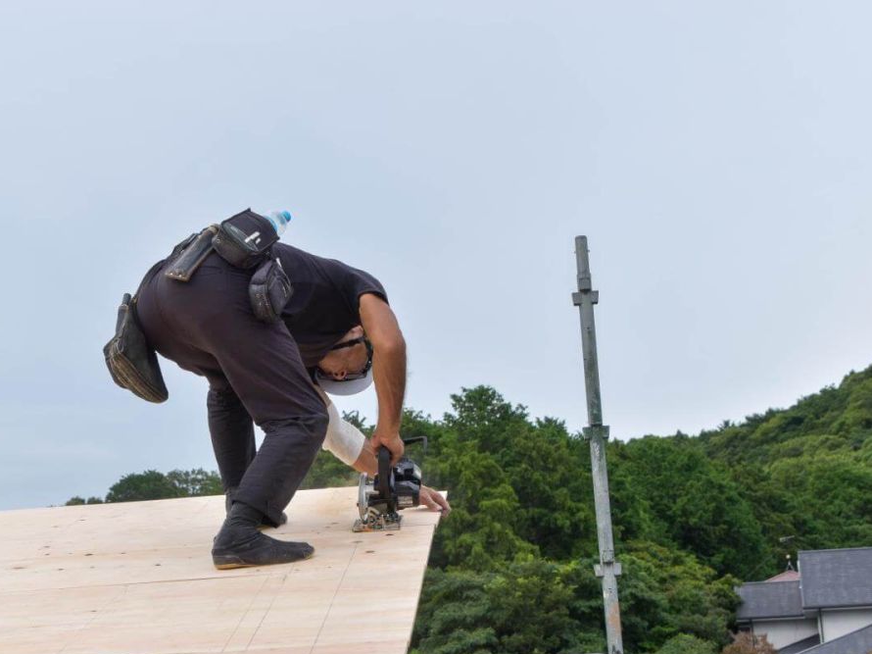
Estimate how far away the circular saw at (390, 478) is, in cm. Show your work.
Opposite edges: (403, 439), (392, 529)
Real span ≈ 30.8 cm
Span in the image = √((403 − 392)² + (529 − 439)²) = 91 px
Focal length ≈ 1200 px
Distance = focal length × real span ÷ span in the image = 1200 × 30.8 ÷ 91 = 406.2 cm
